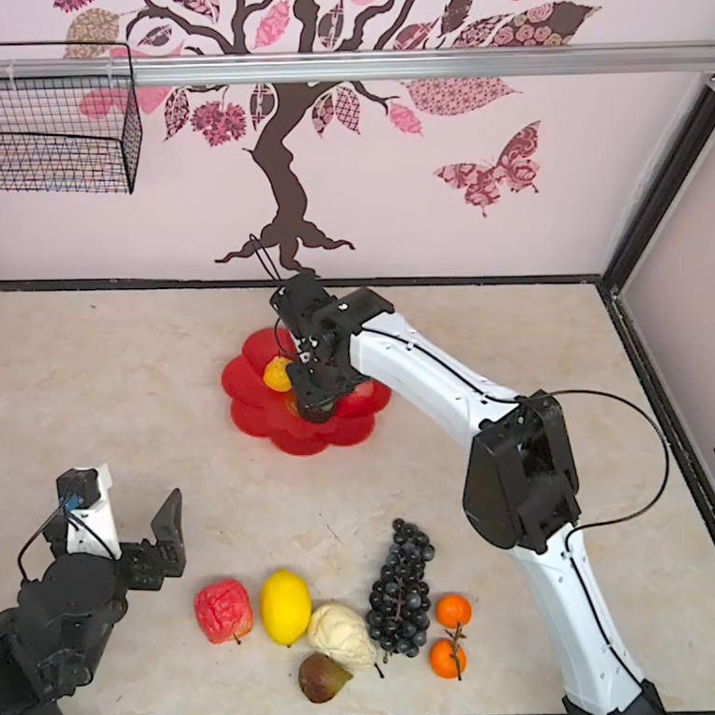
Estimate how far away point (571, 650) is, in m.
0.65
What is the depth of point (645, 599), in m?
0.87
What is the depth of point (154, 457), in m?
1.01
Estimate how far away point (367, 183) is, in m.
1.14
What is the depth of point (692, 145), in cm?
103.3
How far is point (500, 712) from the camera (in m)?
0.79
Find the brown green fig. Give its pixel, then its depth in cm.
(321, 677), 77.3 cm
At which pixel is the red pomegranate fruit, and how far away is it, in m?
(225, 610), 0.807 m
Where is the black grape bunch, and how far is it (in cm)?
(398, 603), 84.1 cm
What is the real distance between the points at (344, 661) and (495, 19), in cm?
85.3
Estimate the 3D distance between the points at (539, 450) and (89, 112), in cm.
73.4
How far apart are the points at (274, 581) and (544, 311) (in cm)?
70.4
